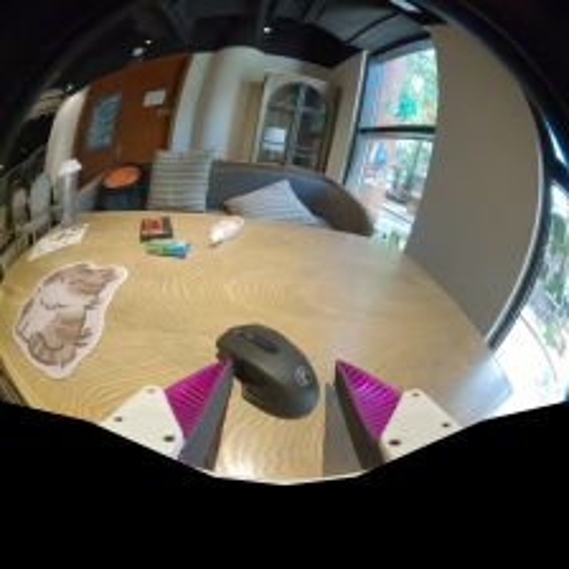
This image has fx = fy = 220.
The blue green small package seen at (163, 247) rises 0.021 metres from the table.
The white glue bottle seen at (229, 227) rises 0.026 metres from the table.
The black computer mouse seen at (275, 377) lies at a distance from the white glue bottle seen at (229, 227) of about 0.395 metres.
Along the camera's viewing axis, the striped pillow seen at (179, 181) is 1.198 metres out.
